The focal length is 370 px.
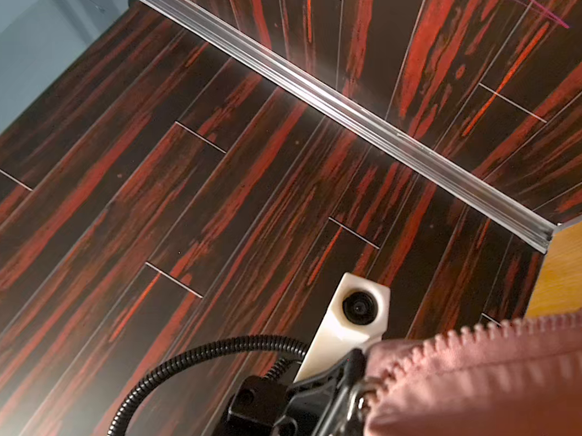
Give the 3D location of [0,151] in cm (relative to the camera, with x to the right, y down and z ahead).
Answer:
(-48.2, -10.6, 75.3)

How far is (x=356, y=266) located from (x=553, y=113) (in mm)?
388

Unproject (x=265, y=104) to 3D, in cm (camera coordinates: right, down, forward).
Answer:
(-4.0, -21.2, 76.9)

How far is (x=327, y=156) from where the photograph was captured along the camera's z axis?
0.73 m

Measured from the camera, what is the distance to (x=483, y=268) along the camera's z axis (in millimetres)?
659

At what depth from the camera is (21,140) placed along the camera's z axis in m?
0.76

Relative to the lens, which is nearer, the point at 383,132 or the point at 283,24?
the point at 283,24

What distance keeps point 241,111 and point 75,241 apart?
0.35 m

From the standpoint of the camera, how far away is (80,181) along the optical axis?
2.399ft

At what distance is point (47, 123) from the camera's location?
765 mm

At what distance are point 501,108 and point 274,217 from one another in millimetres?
419

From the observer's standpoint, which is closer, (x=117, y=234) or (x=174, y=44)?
(x=117, y=234)

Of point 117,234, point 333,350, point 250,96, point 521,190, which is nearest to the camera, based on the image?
point 333,350

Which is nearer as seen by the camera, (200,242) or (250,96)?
(200,242)

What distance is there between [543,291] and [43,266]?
81.5 centimetres

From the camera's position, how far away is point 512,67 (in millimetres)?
430

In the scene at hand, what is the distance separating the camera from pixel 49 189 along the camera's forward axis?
28.69 inches

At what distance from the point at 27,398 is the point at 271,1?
0.69 m

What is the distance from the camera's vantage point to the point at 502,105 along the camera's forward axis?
1.602 ft

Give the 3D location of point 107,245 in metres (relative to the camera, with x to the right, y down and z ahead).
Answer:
(-0.296, 0.044, 0.696)

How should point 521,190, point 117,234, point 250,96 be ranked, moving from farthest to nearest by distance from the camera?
point 250,96 > point 117,234 > point 521,190

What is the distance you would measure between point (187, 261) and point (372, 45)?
1.491 ft

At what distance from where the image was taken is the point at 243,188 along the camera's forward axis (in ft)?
2.36
